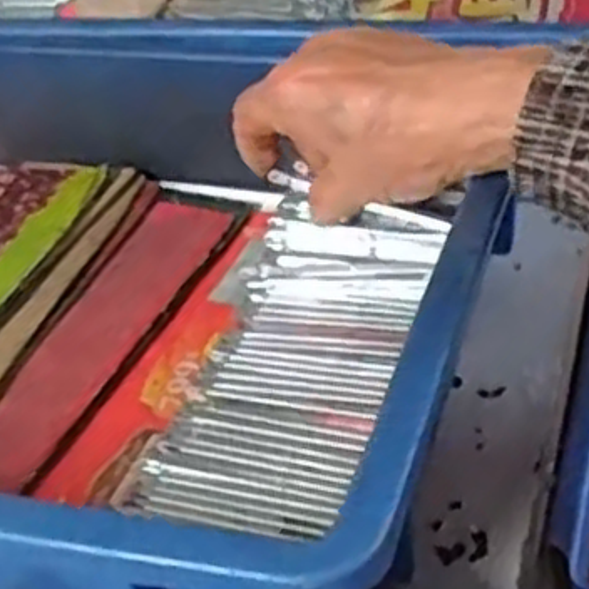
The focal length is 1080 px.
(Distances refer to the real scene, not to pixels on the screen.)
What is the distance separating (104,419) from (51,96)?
0.214m

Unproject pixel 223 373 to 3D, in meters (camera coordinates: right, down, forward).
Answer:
(-0.028, 0.032, 0.432)

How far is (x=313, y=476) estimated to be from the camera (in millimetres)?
379

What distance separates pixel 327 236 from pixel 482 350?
9.0 centimetres

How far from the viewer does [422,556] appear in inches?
14.16

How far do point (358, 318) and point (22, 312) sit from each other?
145mm

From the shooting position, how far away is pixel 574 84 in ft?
1.148

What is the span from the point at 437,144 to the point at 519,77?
0.036 meters

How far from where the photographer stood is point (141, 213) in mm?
528

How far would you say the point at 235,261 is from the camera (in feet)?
1.604

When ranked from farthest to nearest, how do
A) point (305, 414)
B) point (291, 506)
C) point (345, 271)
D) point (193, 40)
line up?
1. point (193, 40)
2. point (345, 271)
3. point (305, 414)
4. point (291, 506)

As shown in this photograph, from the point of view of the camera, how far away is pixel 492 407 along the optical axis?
41.0 centimetres

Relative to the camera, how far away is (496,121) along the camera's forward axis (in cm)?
36.9

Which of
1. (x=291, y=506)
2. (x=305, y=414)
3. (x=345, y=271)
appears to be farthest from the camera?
(x=345, y=271)

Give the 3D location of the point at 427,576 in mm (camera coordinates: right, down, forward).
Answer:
(44, 94, 353)

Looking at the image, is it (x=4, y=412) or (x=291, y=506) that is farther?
(x=4, y=412)

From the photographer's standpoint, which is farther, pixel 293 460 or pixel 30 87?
pixel 30 87

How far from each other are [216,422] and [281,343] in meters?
0.049

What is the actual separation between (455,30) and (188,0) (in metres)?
0.220

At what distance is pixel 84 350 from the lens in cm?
44.8

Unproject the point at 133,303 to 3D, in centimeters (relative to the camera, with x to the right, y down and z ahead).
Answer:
(-7.0, 0.4, 47.1)

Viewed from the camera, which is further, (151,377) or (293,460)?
(151,377)

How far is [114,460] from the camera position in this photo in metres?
0.401
